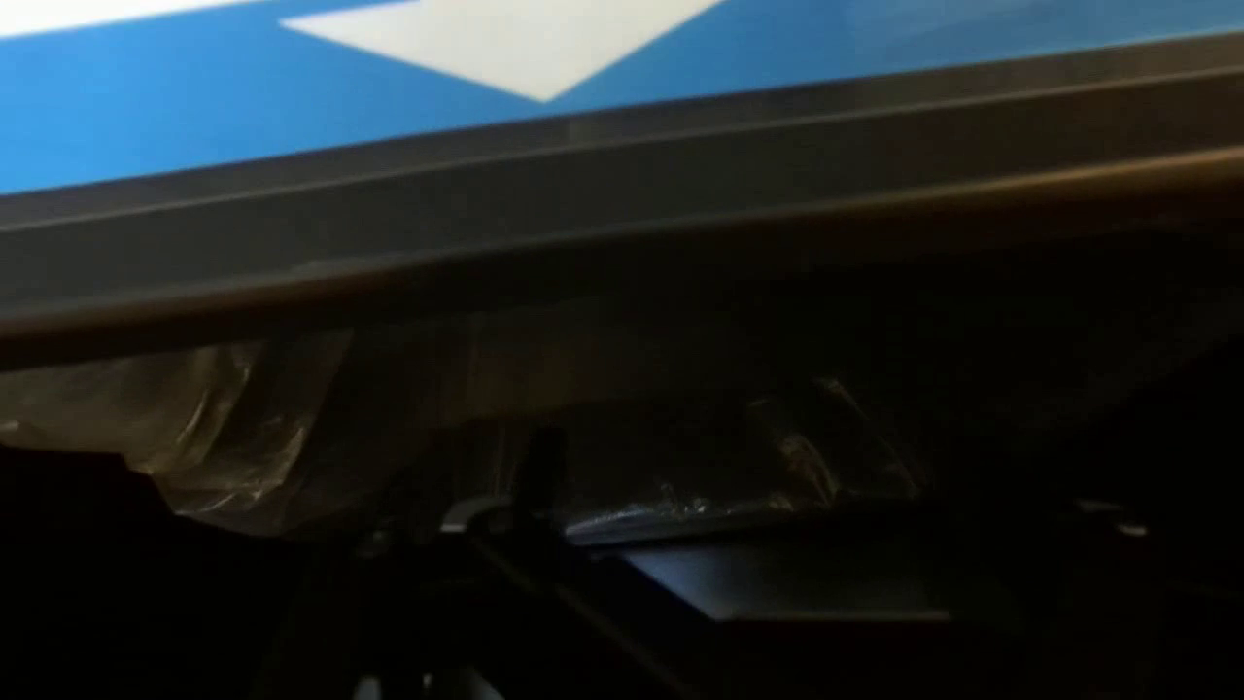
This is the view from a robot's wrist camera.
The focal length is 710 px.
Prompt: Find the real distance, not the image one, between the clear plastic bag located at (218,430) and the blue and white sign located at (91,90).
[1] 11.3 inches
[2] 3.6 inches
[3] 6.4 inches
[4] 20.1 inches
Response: [3]

